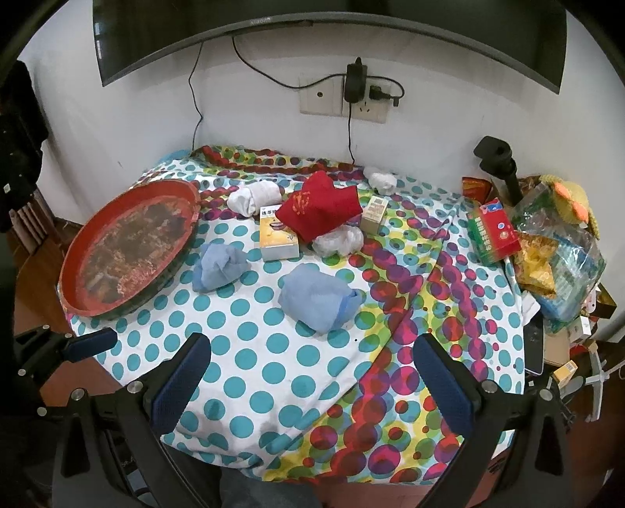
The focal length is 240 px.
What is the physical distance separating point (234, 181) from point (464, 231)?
44.9cm

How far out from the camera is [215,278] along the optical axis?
27.7 centimetres

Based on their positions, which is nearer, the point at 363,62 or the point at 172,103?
the point at 363,62

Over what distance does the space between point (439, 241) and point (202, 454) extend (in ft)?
1.423

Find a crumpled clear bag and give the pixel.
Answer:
(337, 240)

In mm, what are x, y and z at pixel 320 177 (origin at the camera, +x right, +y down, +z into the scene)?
(14, -140, 367)

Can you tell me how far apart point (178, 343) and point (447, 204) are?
515 mm

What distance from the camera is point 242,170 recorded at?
19.26 inches

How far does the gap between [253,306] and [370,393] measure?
0.555 feet

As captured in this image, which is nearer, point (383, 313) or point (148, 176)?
point (383, 313)

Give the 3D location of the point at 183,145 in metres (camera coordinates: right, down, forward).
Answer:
(-0.360, -0.333, 0.541)

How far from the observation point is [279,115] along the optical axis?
1.427 feet

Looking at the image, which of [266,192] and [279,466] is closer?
[279,466]

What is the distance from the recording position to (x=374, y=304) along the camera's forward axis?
0.933 feet

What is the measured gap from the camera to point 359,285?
0.995ft

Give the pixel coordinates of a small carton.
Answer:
[374, 213]

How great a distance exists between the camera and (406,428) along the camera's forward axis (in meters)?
0.190

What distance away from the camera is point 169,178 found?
1.481 feet

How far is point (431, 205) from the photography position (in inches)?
16.01
